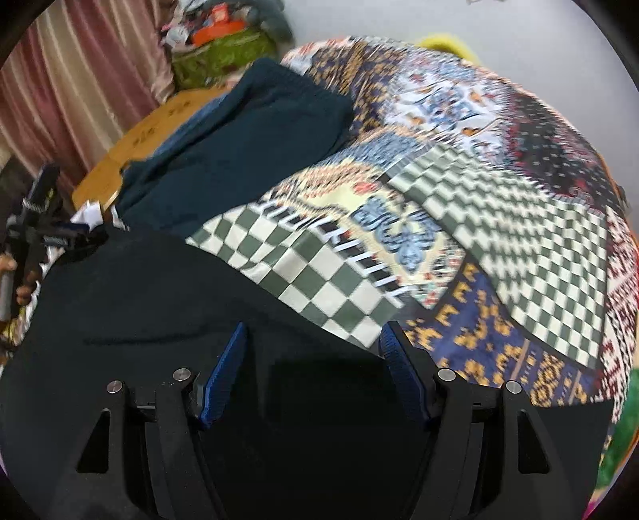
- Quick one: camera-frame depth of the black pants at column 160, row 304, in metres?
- approximately 0.125 m
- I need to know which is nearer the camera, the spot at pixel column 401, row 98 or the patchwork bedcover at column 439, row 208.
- the patchwork bedcover at column 439, row 208
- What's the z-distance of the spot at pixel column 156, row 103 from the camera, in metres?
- approximately 1.075 m
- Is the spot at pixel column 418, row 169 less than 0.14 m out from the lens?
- no
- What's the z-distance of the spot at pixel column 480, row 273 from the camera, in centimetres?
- approximately 14.2 cm
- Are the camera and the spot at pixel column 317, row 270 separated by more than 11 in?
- no
